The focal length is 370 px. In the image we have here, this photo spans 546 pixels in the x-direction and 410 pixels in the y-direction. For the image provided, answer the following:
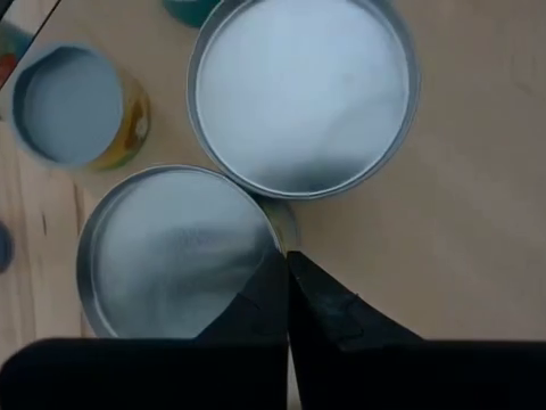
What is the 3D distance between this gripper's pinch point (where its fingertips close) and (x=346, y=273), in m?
0.111

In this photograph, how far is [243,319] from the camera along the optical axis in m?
0.065

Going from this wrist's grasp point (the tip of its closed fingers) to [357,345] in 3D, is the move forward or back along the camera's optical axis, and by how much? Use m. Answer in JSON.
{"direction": "back", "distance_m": 0.053}

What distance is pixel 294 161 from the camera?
0.382 ft

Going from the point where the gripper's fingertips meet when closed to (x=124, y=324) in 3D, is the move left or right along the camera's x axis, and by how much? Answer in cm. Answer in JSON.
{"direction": "left", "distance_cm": 5.3}

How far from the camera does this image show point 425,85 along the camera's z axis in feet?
0.679

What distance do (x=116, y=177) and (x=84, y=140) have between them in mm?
33

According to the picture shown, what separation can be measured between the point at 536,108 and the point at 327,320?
0.671 ft

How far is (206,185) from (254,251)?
2.5 cm

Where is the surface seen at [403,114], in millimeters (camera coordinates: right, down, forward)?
(38, -27, 111)

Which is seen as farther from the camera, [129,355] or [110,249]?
[110,249]

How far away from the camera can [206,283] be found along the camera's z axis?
11.2 centimetres

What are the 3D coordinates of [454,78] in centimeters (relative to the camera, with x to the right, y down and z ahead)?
(9.9, -6.9, 20.6)

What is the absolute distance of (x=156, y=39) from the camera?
0.214m

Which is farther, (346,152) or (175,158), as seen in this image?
(175,158)

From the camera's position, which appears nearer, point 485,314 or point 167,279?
point 167,279

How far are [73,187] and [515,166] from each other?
14.89 inches

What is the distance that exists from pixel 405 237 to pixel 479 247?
41 mm

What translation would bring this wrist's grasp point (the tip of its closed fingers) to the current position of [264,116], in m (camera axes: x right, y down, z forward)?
(-0.008, -0.048, 0.008)

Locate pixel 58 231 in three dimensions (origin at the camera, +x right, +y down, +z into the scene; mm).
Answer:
(-225, 28, 375)

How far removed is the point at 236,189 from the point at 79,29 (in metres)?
0.182

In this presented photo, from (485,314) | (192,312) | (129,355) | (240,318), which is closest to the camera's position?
(129,355)

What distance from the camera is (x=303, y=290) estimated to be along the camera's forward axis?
0.079 meters

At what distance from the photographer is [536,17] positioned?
1.114 ft

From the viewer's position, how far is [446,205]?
20.8 centimetres

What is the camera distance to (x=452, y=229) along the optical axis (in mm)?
209

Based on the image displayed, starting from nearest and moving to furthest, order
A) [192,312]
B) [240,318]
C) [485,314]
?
1. [240,318]
2. [192,312]
3. [485,314]
